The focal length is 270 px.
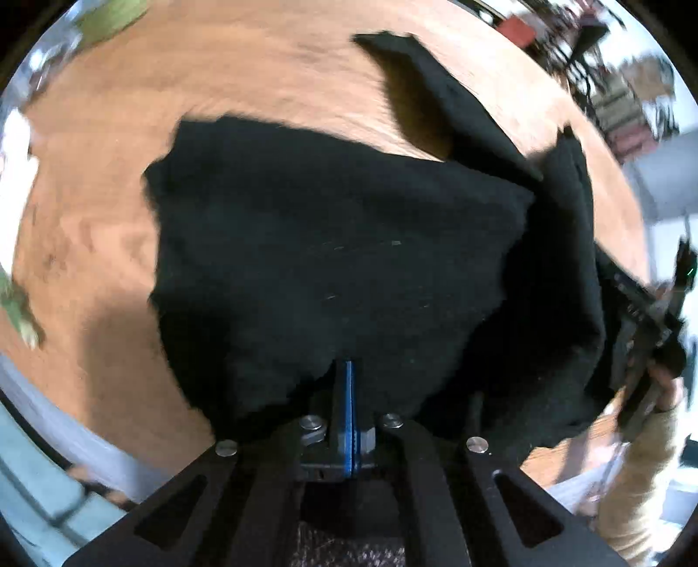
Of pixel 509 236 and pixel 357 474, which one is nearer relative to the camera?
pixel 357 474

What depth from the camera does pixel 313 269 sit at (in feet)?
0.390

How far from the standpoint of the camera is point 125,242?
86 mm

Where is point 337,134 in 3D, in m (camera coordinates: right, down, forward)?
(-0.004, -0.078, 0.111)

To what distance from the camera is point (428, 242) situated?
0.130 metres

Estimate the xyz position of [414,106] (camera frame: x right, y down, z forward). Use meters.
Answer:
(0.039, -0.112, 0.124)

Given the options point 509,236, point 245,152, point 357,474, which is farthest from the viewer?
point 509,236

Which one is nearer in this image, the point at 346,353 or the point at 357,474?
the point at 357,474

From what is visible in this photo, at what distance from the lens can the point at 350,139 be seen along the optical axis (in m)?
0.112

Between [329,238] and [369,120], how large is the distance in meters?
0.067

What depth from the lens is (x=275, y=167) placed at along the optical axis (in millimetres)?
103

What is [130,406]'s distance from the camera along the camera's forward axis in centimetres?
8.4

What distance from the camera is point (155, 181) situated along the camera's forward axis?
0.299 ft

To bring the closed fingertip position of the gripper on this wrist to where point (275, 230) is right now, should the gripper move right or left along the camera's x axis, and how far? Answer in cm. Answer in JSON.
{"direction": "left", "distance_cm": 3.1}

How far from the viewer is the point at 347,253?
122 mm

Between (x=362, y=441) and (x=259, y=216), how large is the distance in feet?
0.316

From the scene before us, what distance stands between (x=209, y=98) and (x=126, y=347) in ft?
0.407

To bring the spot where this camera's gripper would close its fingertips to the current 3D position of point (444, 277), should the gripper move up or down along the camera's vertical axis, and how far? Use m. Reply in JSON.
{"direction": "up", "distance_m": 0.046}

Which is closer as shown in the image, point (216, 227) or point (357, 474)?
point (357, 474)

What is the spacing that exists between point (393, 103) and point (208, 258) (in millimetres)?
125

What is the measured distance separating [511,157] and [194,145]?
18.1cm

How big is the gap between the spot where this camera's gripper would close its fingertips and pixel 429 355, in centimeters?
4.3

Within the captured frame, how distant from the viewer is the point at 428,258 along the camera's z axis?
0.131 metres

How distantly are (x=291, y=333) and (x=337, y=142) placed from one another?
0.089 meters

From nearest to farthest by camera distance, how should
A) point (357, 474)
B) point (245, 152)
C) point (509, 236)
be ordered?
point (357, 474) → point (245, 152) → point (509, 236)

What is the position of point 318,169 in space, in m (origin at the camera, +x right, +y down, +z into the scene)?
(-0.012, -0.056, 0.108)

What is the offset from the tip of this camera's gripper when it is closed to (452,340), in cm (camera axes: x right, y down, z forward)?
(5.7, -1.3, 0.6)
